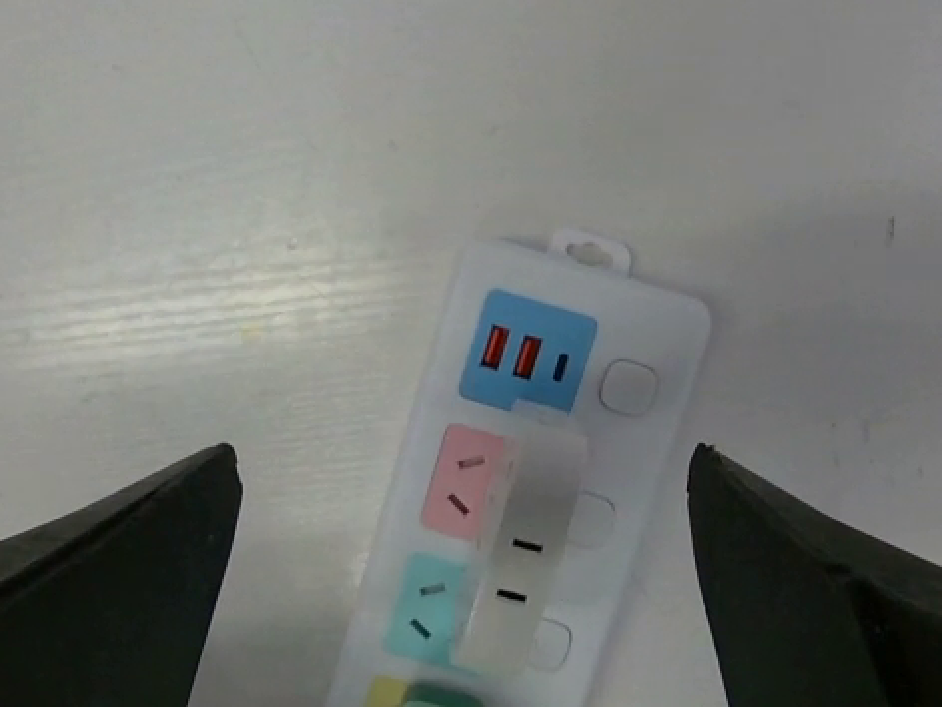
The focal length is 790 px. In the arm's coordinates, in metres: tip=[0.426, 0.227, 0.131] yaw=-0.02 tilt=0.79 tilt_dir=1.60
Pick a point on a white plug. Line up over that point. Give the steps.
White plug: pixel (521, 550)
Going straight down, the gripper lands at: (487, 408)
Error right in the picture ≈ 0.012 m
Error up in the picture ≈ -0.026 m
Picture right, in the arm's axes = (cos(yaw), sin(yaw)) = (cos(-0.02), sin(-0.02)) = (1.000, -0.020)
Picture up, in the arm's axes = (-sin(yaw), cos(yaw)) = (0.020, 1.000)
Move = error right · picture right + error up · picture up = 0.012 · (1.000, -0.020) + (-0.026) · (0.020, 1.000) = (0.011, -0.026) m
Target = tip + move = (0.426, 0.227) + (0.011, -0.026) = (0.437, 0.201) m
Length of the move = √(0.011² + (-0.026)²) = 0.028 m
Lined up already (within 0.02 m)? 0.028 ≥ 0.02, so no
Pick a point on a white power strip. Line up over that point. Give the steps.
White power strip: pixel (557, 334)
Going straight down, the gripper lands at: (487, 408)
Error right in the picture ≈ 0.021 m
Error up in the picture ≈ 0.022 m
Picture right, in the arm's axes = (cos(yaw), sin(yaw)) = (cos(-0.02), sin(-0.02)) = (1.000, -0.020)
Picture up, in the arm's axes = (-sin(yaw), cos(yaw)) = (0.020, 1.000)
Move = error right · picture right + error up · picture up = 0.021 · (1.000, -0.020) + 0.022 · (0.020, 1.000) = (0.021, 0.022) m
Target = tip + move = (0.426, 0.227) + (0.021, 0.022) = (0.447, 0.249) m
Length of the move = √(0.021² + 0.022²) = 0.030 m
Lined up already (within 0.02 m)? 0.030 ≥ 0.02, so no
